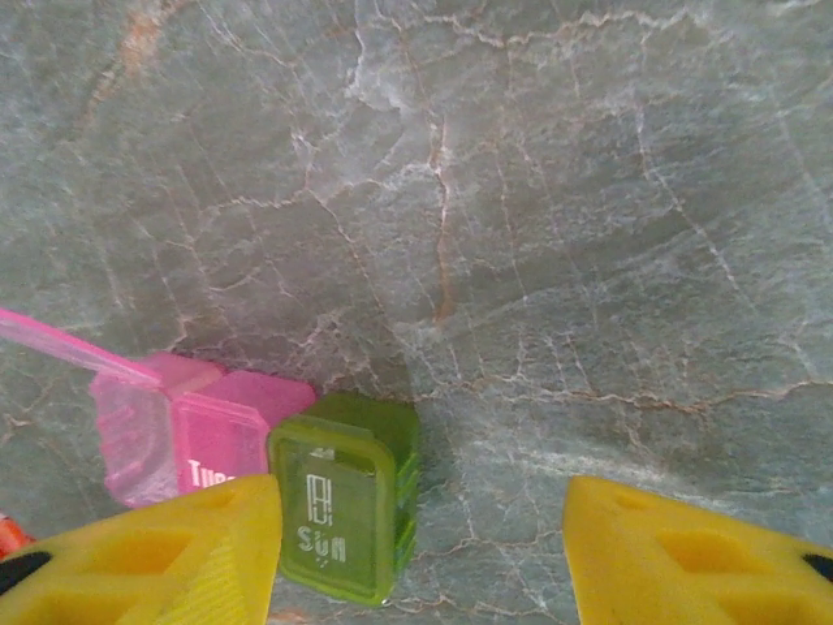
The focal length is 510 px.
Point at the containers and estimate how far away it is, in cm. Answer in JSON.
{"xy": [197, 436], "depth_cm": 11.7}
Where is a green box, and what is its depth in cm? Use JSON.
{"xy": [341, 500], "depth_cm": 10.4}
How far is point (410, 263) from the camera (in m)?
0.11
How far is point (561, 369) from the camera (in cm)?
10.5
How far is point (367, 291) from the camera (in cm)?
11.8
